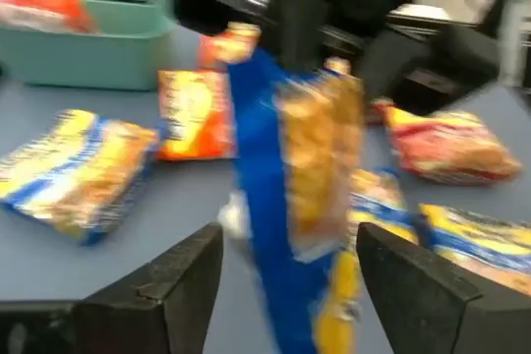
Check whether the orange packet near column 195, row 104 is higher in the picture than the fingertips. Yes.
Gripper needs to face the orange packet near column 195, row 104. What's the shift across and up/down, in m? Pointing the fingers straight at the orange packet near column 195, row 104 calls for a shift of 0.079 meters left and 0.017 meters up.
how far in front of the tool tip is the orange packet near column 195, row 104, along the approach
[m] To be level with the orange packet near column 195, row 104, the gripper must still advance 0.232 meters.
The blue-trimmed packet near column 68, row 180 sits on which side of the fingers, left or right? Compared with the jaws, the blue-trimmed packet near column 68, row 180 is off to the left.
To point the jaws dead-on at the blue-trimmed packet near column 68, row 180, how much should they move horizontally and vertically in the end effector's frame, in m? The alignment correction needed for the blue-trimmed packet near column 68, row 180 in the end effector's frame is 0.169 meters left and 0.033 meters down.
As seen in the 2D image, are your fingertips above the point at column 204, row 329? Yes.
